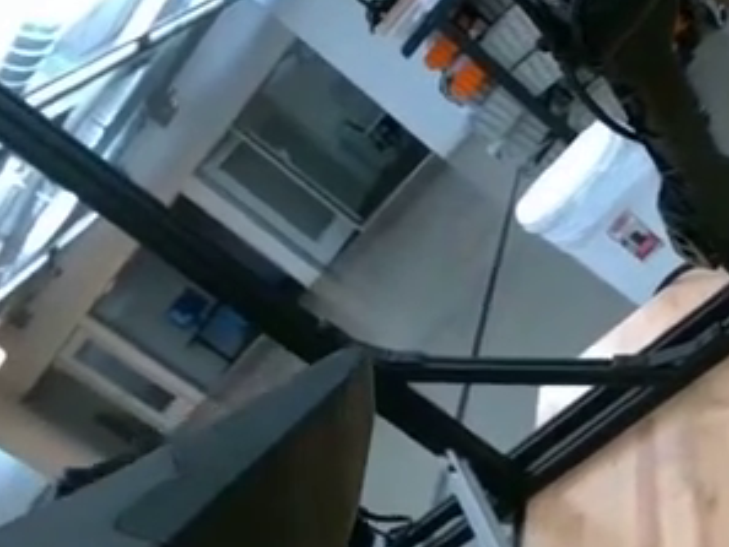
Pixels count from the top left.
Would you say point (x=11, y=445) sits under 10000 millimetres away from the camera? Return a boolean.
True

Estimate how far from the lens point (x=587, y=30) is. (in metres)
About 0.439 metres.

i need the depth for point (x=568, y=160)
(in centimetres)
About 242.7 centimetres.

